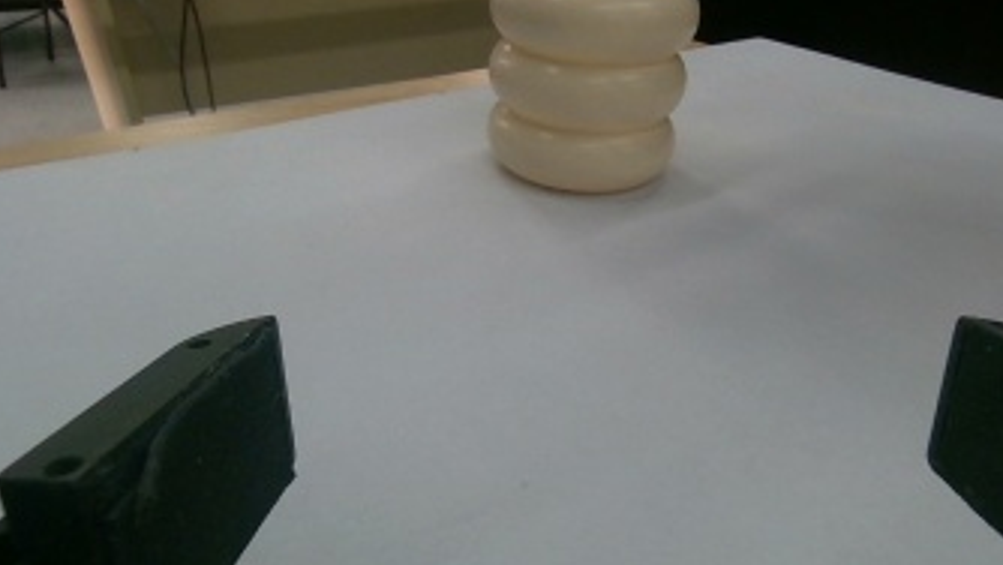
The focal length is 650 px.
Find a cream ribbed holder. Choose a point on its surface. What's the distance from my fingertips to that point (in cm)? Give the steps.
Where the fingertips would meet: at (599, 339), depth ~ 11.2 cm
Cream ribbed holder: at (587, 70), depth ~ 30.4 cm
Ahead = object depth - fingertip depth = 30.4 - 11.2 = 19.2 cm
Right of the fingertips ~ 1.2 cm
Down from the fingertips ~ -12.2 cm
Straight-line distance = sqrt(ahead**2 + right**2 + down**2) = sqrt(19.2**2 + 1.2**2 + (-12.2)**2) = 22.8 cm
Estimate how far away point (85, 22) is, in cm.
133.9
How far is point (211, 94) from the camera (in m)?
1.397
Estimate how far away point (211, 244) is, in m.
0.279
